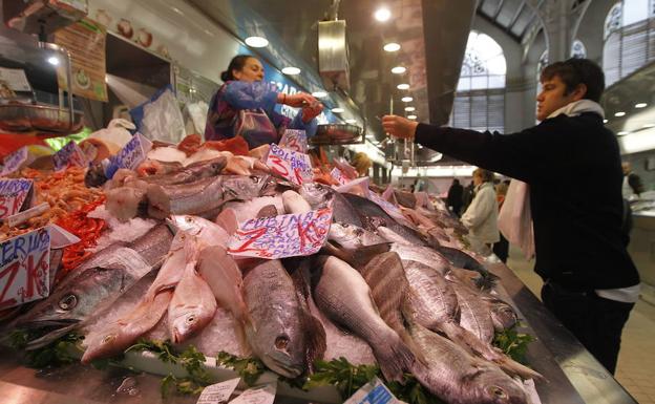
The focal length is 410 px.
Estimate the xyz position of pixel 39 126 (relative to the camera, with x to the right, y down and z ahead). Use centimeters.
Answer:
(-138, -36, 195)

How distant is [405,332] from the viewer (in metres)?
1.18

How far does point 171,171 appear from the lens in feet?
7.30

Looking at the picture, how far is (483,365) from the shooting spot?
3.41ft

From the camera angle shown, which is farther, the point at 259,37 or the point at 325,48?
the point at 259,37

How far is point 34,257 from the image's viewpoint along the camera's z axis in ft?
4.65

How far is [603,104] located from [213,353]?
1093 centimetres

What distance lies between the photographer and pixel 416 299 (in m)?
1.37

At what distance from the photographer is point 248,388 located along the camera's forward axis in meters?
1.07

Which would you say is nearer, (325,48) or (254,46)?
(325,48)

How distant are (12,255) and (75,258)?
0.23 meters

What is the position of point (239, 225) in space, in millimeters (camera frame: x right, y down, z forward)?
(-359, 95, 1674)

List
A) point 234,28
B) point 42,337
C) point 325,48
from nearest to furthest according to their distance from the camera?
point 42,337
point 325,48
point 234,28

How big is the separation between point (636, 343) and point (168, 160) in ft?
17.2

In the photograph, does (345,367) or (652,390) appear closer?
(345,367)

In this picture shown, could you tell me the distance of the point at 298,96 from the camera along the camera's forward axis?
117 inches

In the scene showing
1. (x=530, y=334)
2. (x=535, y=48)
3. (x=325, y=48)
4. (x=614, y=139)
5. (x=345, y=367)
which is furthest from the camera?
(x=535, y=48)

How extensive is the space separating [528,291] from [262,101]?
7.10ft

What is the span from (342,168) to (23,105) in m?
2.34

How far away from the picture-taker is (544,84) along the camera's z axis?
8.70 feet

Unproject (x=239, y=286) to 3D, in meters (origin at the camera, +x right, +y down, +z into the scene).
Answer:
(-0.29, 0.28, 1.34)

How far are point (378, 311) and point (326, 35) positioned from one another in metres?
2.51

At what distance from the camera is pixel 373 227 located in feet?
6.66
